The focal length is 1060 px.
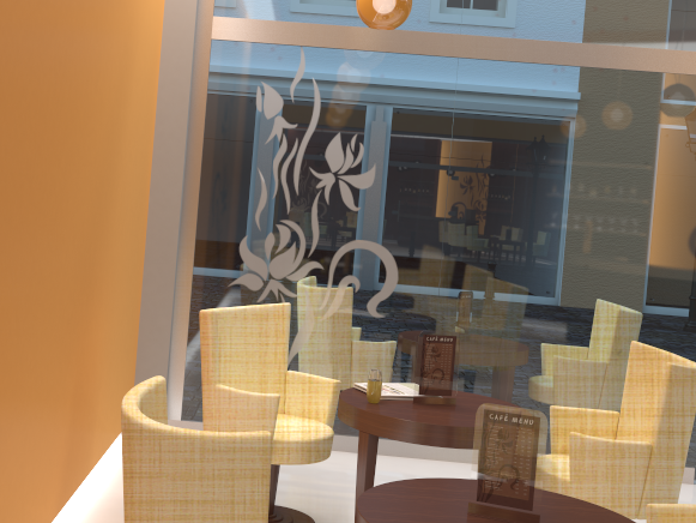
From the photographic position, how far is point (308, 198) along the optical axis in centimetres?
663

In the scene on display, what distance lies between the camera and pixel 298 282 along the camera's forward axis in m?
6.66

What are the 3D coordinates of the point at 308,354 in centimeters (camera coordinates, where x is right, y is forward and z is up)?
(-25, 669, -58)

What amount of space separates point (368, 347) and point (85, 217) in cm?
253

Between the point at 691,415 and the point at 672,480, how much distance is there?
0.93 ft

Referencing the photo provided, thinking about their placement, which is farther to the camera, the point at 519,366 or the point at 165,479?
the point at 519,366

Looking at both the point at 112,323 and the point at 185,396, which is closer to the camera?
the point at 112,323

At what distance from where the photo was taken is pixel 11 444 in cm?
372

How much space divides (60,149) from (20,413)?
1018 mm

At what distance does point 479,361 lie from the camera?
6736 millimetres

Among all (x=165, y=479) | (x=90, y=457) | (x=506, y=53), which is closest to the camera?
(x=165, y=479)

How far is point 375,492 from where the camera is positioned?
3396 millimetres

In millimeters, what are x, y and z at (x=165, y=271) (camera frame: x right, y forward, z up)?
(-1129, 6536, -64)

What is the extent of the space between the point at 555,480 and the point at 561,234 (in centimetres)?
229

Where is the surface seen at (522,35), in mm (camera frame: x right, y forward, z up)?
(1075, 6613, 1396)

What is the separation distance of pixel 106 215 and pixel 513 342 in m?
2.82

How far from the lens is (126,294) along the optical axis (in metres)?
5.96

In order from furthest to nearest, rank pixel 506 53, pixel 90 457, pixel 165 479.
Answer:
pixel 506 53 > pixel 90 457 > pixel 165 479

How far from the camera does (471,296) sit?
6.71 m

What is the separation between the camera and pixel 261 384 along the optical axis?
17.9 ft

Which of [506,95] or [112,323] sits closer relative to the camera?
[112,323]

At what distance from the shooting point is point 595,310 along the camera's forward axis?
22.1 feet

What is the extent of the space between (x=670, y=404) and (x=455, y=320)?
2.26m
